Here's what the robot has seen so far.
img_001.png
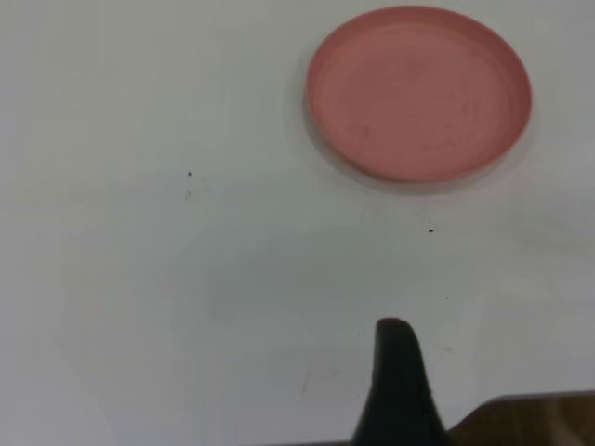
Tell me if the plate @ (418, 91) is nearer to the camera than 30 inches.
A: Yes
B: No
A: Yes
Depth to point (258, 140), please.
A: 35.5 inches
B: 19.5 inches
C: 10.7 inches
B: 19.5 inches
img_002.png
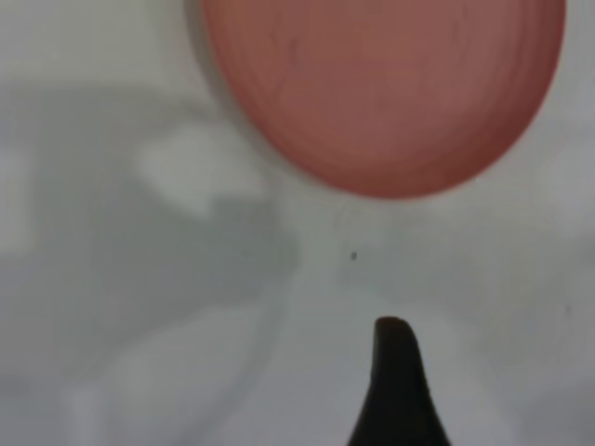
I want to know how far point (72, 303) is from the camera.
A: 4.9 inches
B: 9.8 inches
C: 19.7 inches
B: 9.8 inches
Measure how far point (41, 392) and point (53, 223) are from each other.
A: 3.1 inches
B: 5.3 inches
A: 3.1 inches
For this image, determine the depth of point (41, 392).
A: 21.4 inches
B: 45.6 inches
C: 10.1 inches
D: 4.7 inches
C: 10.1 inches
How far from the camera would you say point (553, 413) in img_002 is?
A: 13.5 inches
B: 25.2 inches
A: 13.5 inches
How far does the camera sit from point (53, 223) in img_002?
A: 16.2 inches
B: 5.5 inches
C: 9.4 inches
C: 9.4 inches
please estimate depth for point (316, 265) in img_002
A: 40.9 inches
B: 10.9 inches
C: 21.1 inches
B: 10.9 inches
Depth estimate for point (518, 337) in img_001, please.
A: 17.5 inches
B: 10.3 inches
A: 17.5 inches
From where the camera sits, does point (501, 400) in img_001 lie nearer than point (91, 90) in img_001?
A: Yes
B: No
A: Yes
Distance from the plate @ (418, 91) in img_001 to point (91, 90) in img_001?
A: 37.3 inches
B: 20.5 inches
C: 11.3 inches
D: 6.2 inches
C: 11.3 inches
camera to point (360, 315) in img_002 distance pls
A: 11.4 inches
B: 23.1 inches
A: 11.4 inches
